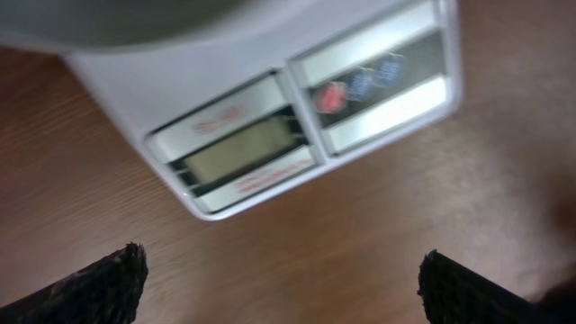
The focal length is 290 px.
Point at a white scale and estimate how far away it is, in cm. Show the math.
Location: (247, 109)
Endpoints: (129, 140), (459, 54)
Size in the image = √((459 − 129)² + (140 − 54)²) = 341 px
True size ≈ 15.7 cm
Depth = focal length × true size / size in the image = 290 × 15.7 / 341 = 13.4 cm
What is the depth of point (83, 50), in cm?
11.2
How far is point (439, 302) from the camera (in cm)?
8.7
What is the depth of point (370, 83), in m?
0.135
